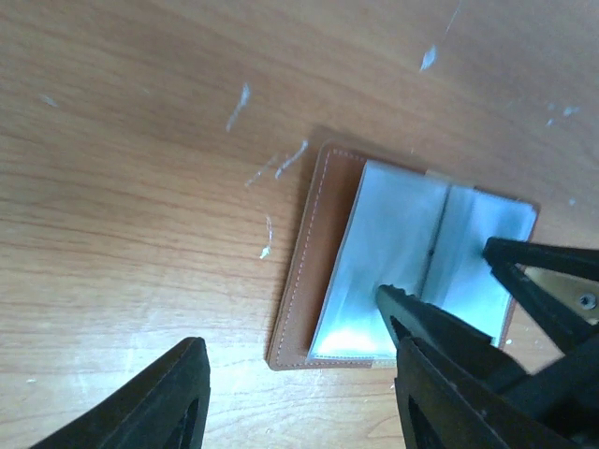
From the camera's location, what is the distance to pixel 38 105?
0.12m

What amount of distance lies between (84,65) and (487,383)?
159mm

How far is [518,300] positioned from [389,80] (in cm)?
13.0

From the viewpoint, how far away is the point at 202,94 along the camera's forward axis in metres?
0.14

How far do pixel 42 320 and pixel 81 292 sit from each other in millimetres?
15

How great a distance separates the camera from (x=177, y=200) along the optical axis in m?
0.14

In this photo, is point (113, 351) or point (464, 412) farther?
point (113, 351)

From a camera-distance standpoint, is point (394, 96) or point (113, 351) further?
point (394, 96)

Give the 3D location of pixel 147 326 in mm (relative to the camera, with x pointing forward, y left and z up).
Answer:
(142, 58, -39)

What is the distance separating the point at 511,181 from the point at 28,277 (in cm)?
23.9

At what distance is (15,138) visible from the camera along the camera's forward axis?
115 mm

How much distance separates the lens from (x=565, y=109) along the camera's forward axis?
0.731 ft

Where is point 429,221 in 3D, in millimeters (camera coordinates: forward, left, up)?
(185, -67, 2)

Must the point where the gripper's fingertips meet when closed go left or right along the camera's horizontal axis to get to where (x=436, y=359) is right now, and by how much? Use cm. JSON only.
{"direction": "right", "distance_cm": 2.9}

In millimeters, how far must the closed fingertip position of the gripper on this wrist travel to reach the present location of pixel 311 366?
88

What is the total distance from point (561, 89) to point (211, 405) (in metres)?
0.26

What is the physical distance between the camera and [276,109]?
0.15 m

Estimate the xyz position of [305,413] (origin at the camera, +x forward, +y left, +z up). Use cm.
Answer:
(18.1, -0.4, -9.3)

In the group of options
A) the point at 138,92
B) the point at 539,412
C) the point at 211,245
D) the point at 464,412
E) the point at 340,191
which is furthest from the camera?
the point at 340,191

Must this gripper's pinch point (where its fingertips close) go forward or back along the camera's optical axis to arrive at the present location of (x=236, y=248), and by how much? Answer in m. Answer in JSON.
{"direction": "forward", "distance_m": 0.056}

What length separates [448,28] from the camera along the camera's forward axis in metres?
0.18

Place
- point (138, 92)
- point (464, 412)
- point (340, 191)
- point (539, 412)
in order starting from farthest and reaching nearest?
1. point (340, 191)
2. point (138, 92)
3. point (539, 412)
4. point (464, 412)

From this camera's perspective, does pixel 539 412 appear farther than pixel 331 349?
No

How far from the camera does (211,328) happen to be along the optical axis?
0.501 ft

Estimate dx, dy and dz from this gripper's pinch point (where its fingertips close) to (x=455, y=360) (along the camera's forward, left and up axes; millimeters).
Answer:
(21, -49, -8)

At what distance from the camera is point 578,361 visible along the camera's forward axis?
0.11 meters

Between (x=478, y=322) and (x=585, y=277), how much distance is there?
6.4cm
